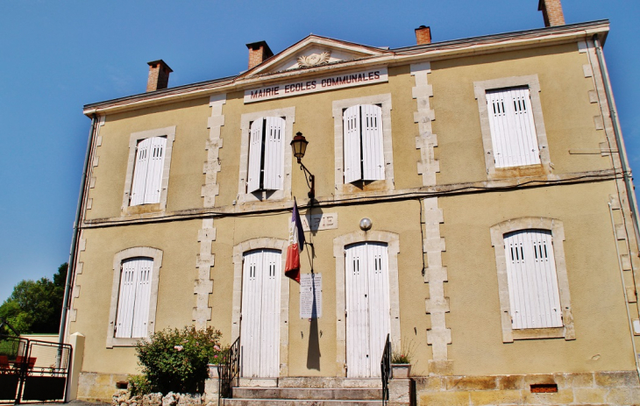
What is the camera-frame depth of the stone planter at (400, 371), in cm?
753.5
